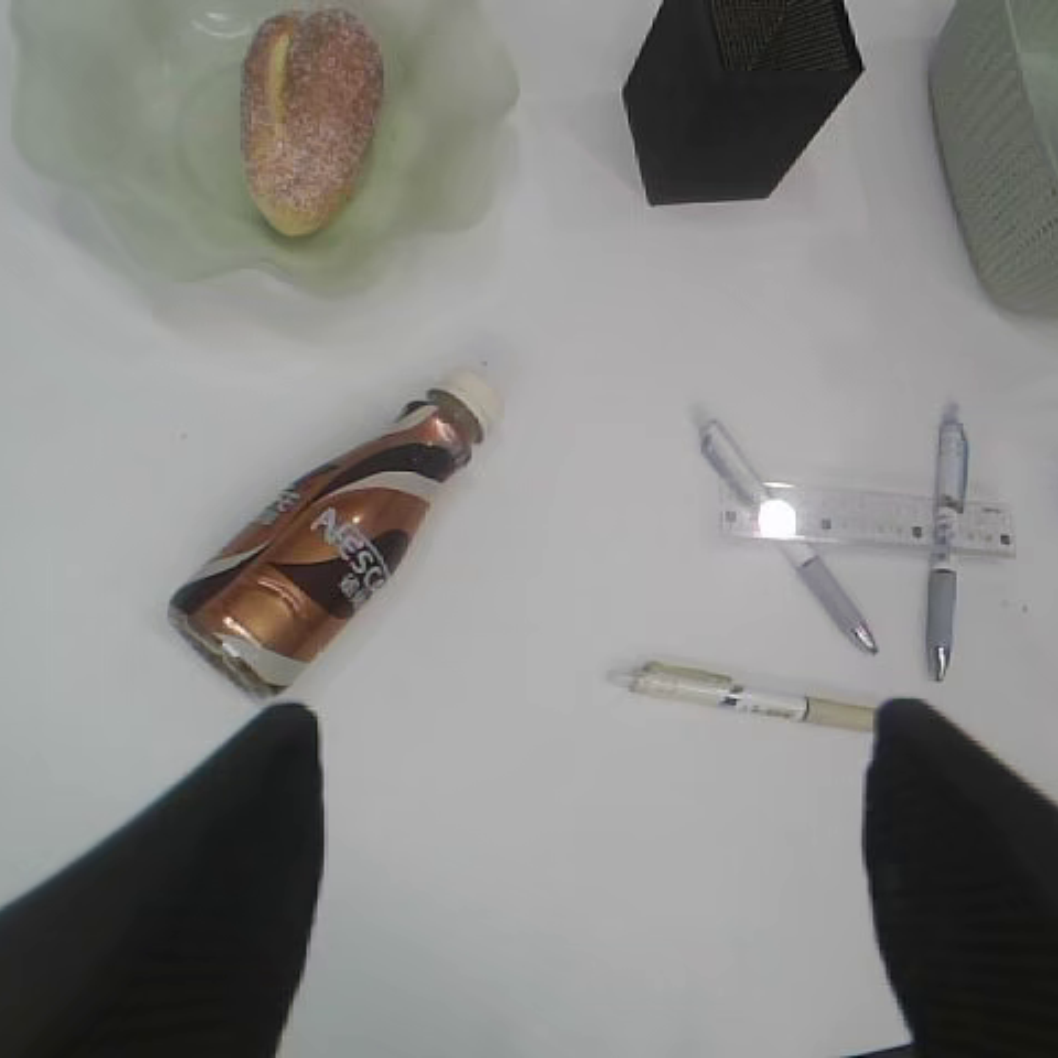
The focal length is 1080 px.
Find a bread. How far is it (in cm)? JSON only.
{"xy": [314, 71], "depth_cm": 47.8}
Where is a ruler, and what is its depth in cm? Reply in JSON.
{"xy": [818, 516], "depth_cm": 54.4}
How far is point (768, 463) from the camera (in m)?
0.551
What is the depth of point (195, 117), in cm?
52.6
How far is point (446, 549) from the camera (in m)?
0.498
